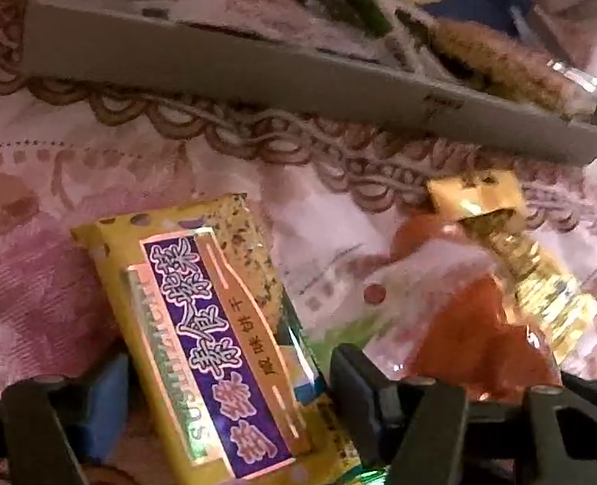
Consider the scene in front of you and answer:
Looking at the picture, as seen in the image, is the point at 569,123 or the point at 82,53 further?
the point at 569,123

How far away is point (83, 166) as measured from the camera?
19.5 centimetres

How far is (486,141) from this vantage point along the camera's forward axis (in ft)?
0.98

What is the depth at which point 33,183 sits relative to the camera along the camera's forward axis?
0.596ft

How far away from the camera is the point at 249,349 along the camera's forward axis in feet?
0.48

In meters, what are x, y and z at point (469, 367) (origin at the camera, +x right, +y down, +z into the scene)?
(0.059, 0.043, 0.190)

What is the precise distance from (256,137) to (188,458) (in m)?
0.14

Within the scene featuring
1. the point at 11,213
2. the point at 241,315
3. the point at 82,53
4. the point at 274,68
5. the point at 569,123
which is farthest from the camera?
the point at 569,123

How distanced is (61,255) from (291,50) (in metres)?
0.12

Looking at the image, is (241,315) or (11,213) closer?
(241,315)

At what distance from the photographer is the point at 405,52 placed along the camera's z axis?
0.29 m

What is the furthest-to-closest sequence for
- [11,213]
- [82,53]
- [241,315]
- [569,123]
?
[569,123] > [82,53] > [11,213] > [241,315]

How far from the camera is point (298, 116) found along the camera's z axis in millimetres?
250

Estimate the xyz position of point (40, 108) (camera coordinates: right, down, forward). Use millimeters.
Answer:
(-97, -51, 199)

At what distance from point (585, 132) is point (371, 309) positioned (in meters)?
0.20

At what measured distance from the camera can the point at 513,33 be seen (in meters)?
0.39

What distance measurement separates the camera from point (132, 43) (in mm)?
193

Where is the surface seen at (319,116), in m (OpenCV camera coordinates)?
(0.010, -0.057, 0.256)

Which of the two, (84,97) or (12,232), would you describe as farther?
(84,97)

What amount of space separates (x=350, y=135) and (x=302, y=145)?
0.110 ft

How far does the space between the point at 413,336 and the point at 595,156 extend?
23.3cm

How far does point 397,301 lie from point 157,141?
0.11 m

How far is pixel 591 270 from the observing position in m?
0.29
